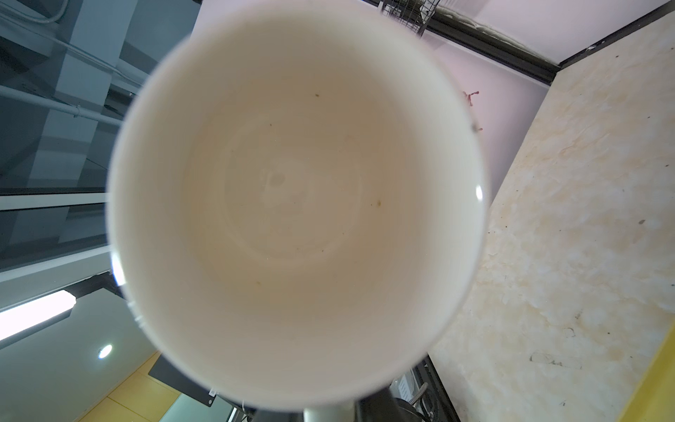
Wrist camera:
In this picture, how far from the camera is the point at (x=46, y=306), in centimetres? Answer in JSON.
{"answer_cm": 56}

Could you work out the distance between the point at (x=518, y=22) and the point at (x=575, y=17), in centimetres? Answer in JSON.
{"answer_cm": 10}

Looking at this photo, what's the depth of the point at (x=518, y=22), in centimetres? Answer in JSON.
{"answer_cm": 55}

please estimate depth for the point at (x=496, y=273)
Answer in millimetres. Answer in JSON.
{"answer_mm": 479}

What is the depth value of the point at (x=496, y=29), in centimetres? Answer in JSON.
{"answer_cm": 59}

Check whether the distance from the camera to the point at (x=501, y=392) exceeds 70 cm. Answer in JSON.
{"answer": false}

